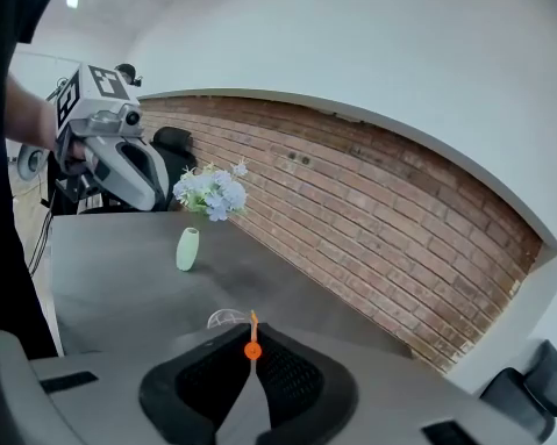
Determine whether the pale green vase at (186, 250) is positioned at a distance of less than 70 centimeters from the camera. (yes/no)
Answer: Yes
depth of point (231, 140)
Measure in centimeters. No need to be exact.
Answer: 96 centimeters
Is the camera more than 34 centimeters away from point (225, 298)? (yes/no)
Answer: Yes
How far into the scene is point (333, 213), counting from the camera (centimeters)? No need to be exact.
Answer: 73 centimeters
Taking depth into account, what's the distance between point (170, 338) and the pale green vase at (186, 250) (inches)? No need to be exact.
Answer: 9 inches
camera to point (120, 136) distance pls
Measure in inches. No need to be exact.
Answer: 6 inches
